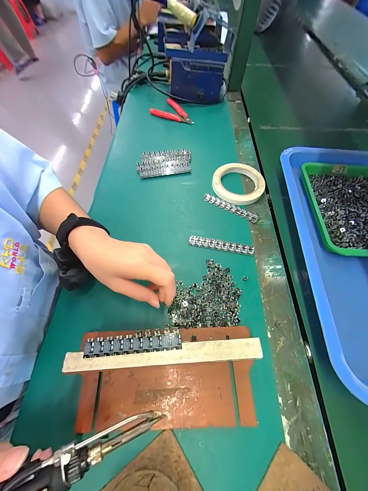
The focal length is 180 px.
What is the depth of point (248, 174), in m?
0.365
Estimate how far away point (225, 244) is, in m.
0.307
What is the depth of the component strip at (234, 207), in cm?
34.9
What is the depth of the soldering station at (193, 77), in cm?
49.9
